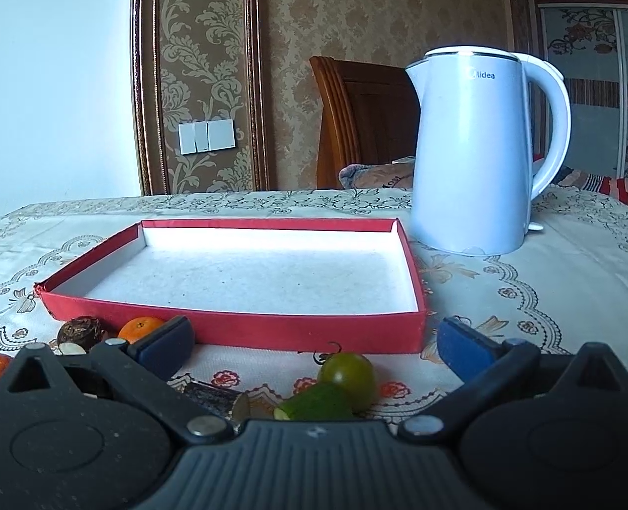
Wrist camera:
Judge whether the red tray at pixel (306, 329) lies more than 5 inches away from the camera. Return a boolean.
True

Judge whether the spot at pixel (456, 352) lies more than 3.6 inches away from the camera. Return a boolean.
True

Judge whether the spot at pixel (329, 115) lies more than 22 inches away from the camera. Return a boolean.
True

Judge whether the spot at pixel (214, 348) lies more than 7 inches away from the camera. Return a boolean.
True

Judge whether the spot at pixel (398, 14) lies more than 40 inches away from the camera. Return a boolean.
True

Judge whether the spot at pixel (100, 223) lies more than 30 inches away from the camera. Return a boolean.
False

